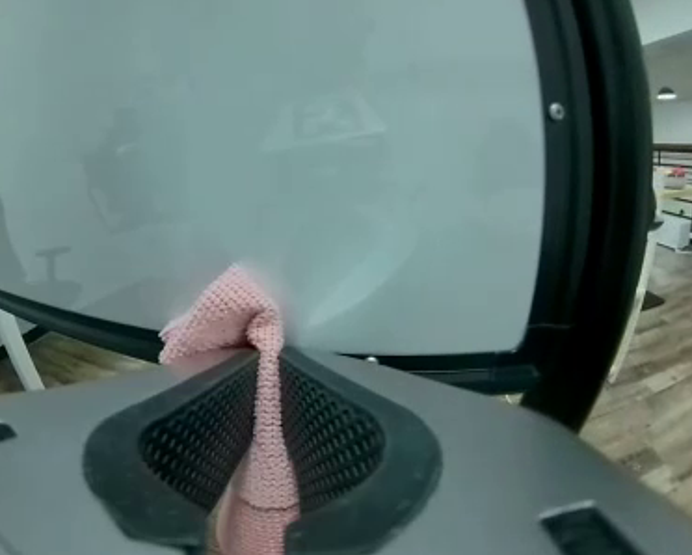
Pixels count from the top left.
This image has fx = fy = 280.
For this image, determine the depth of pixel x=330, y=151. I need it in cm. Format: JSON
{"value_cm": 10}
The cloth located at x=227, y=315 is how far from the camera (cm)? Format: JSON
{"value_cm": 11}
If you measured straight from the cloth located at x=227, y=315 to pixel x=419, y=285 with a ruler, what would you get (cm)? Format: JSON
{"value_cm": 8}
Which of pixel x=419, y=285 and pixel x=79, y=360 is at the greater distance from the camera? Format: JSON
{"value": "pixel x=79, y=360"}
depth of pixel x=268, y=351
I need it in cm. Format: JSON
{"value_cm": 11}
